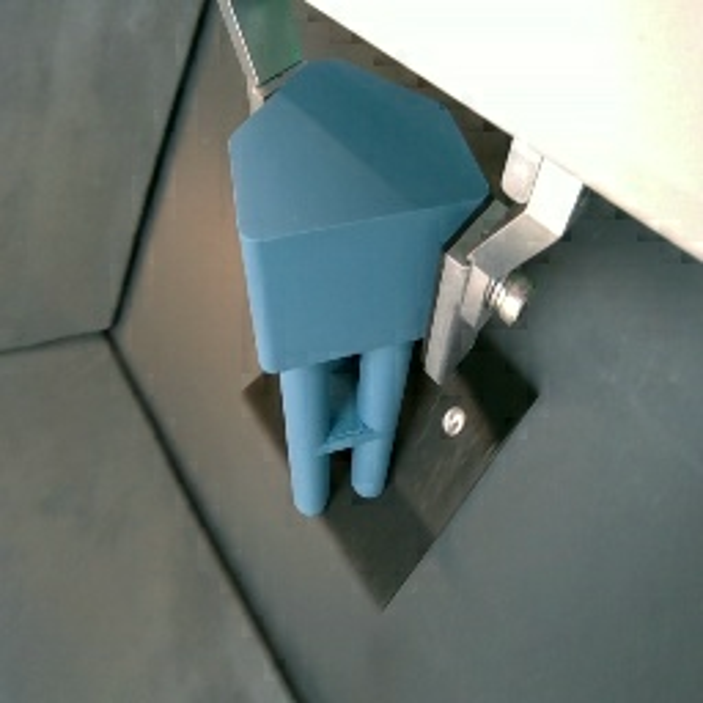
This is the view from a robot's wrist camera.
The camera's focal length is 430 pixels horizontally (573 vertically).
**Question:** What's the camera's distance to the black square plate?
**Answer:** 224 millimetres

